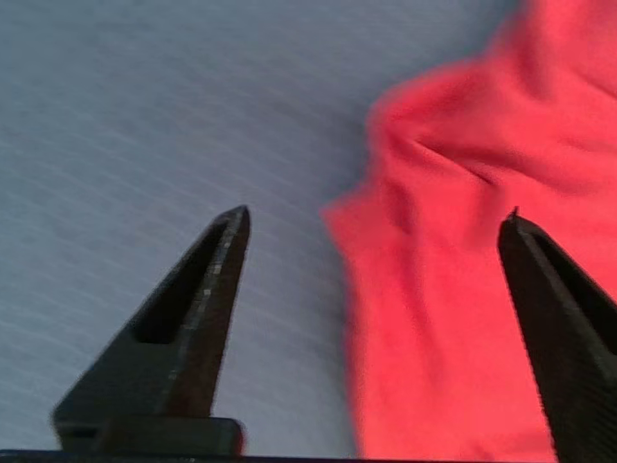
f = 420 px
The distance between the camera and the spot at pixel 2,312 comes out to 0.175 m.
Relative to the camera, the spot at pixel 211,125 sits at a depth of 0.173 m.
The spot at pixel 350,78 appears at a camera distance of 0.175 m.
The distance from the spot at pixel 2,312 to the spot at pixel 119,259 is 0.049 m.
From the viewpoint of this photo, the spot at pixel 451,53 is 0.176 m away.
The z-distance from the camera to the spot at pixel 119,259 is 0.176 m.
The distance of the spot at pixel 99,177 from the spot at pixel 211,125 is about 0.048 m.
